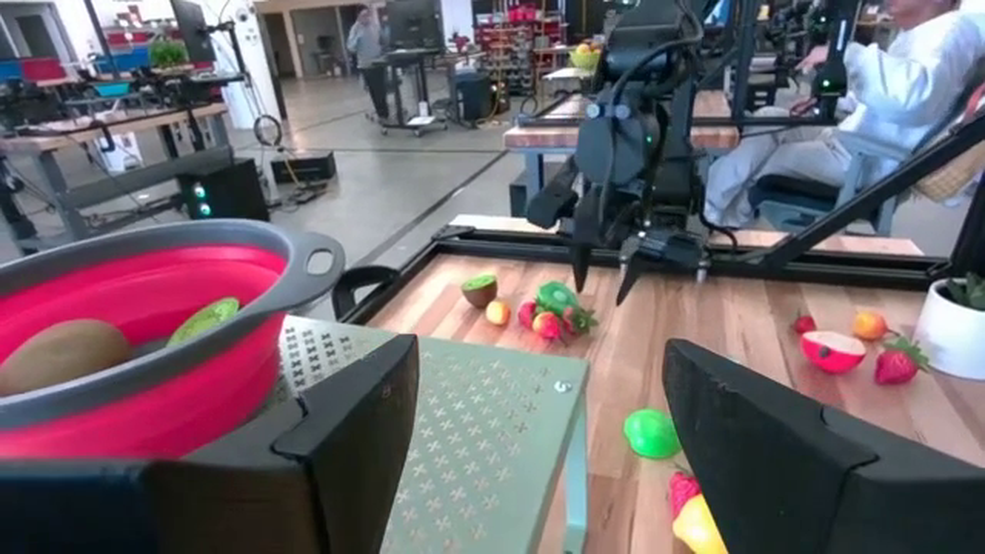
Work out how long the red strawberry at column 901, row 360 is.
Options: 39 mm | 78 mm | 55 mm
55 mm
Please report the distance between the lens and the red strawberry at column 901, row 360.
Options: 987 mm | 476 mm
476 mm
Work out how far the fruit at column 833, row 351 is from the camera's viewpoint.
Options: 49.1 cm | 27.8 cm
49.1 cm
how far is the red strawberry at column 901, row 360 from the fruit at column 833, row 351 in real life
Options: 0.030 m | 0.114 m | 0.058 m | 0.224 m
0.058 m
